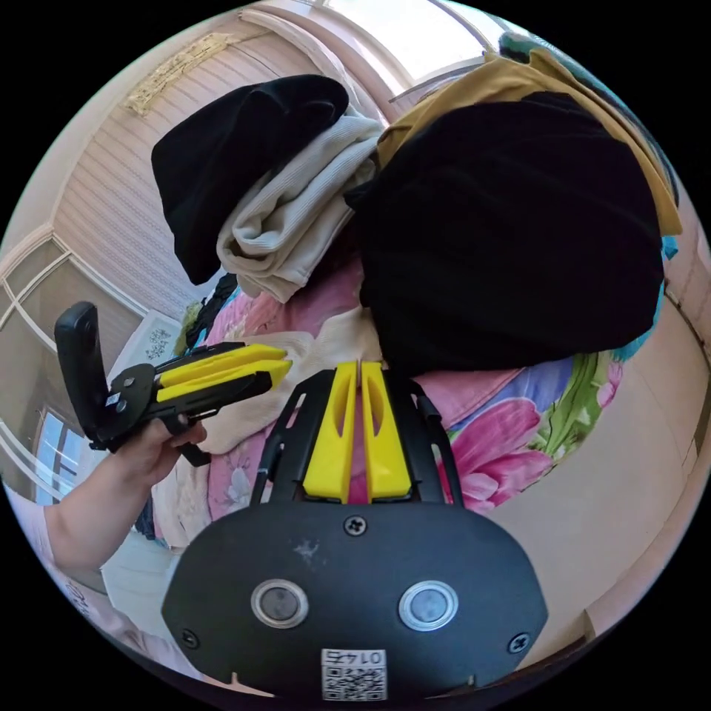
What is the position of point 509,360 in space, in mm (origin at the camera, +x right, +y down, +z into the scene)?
(132, -3, 153)

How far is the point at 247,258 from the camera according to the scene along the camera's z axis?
237 mm

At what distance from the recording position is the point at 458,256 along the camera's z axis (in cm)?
15.0

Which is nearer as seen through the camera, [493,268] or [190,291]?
[493,268]

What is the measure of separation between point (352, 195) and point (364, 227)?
0.121 feet

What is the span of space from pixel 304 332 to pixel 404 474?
0.944 ft

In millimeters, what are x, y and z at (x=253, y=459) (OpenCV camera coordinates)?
(-153, 141, 265)

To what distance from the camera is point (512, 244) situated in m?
0.12

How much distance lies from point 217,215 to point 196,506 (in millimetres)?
540

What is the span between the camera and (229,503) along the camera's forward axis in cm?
27.1

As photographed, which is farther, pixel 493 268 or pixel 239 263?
pixel 239 263

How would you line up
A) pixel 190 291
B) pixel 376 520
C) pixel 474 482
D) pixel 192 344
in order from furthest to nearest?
1. pixel 190 291
2. pixel 192 344
3. pixel 474 482
4. pixel 376 520

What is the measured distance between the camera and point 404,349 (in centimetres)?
18.9

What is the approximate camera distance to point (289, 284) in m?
0.30

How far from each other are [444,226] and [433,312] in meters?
0.08

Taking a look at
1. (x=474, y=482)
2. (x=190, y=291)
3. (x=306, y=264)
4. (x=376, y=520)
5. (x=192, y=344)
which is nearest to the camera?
(x=376, y=520)

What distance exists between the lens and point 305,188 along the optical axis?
0.21 metres

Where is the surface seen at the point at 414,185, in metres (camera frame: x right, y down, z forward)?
(0.050, -0.156, 0.139)

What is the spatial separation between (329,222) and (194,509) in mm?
632

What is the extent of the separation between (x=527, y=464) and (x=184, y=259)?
0.52 meters

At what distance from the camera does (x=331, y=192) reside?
0.728 feet

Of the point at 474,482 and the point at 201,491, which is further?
the point at 201,491

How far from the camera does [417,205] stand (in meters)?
0.15
